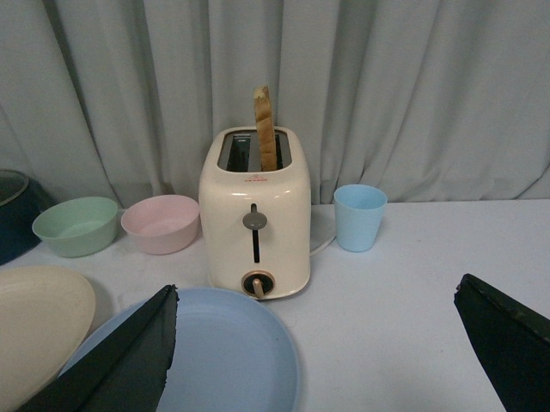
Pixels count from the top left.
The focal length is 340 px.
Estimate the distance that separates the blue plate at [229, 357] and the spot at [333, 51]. approx. 40.8 centimeters
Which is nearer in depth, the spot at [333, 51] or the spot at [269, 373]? the spot at [269, 373]
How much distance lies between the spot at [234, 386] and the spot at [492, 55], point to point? approx. 54.9 centimeters
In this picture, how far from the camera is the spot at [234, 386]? approx. 33.7 centimeters
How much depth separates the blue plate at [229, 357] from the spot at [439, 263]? approx. 13.8 centimeters
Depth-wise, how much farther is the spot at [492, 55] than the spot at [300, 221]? approx. 9.8 centimeters
